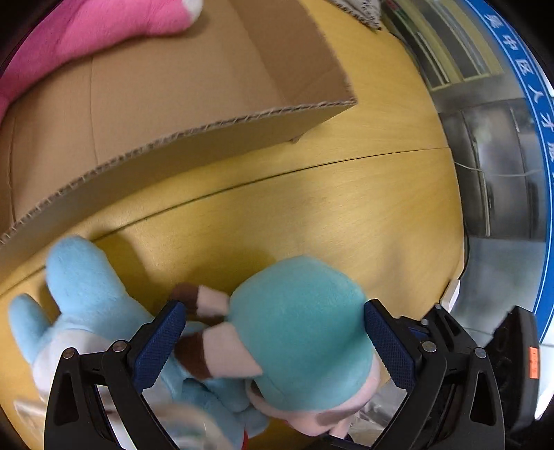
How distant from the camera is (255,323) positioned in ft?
0.331

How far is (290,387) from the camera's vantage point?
0.296 ft

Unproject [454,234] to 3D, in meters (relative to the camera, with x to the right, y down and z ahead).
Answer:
(0.490, -0.011, 0.426)

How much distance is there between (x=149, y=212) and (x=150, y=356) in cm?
11.4

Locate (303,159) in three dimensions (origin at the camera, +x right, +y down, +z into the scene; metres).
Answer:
(0.029, -0.080, 0.203)

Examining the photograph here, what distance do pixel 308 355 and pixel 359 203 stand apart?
196 mm

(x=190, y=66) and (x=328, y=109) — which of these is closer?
(x=328, y=109)

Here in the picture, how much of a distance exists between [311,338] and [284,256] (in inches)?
4.24

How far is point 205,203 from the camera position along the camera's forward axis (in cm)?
16.4

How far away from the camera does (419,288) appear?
0.327m

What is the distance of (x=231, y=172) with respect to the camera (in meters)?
0.172

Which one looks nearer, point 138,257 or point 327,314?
point 327,314

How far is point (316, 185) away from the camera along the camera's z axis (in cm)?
21.0

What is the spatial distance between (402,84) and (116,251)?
21.99 inches

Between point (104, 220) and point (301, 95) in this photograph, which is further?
point (301, 95)

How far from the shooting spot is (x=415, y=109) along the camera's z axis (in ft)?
1.072

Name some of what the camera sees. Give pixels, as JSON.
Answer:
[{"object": "light blue plush toy", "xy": [82, 294]}]

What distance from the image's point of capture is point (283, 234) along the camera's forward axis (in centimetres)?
19.7
